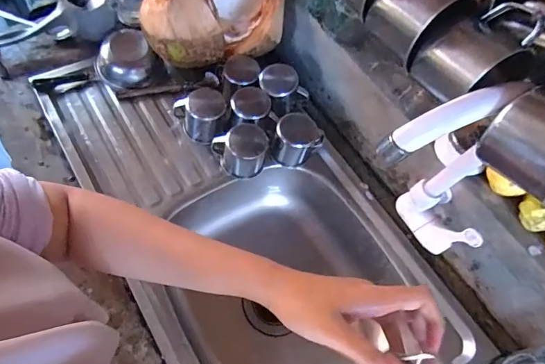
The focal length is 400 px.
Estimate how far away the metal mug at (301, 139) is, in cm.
65.2
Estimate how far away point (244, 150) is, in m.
0.608
